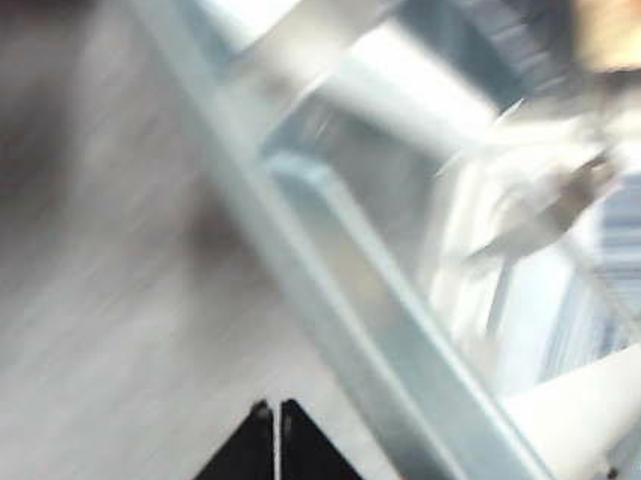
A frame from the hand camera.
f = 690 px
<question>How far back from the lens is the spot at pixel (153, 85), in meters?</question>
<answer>0.211 m.</answer>
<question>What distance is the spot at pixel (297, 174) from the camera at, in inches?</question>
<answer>4.8 in.</answer>
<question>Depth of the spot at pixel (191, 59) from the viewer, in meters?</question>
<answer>0.132 m.</answer>
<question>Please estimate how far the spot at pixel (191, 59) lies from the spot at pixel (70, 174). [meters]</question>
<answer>0.068 m.</answer>
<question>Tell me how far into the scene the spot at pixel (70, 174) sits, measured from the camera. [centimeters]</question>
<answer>18.2 cm.</answer>
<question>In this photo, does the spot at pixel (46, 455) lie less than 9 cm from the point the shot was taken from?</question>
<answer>No.</answer>
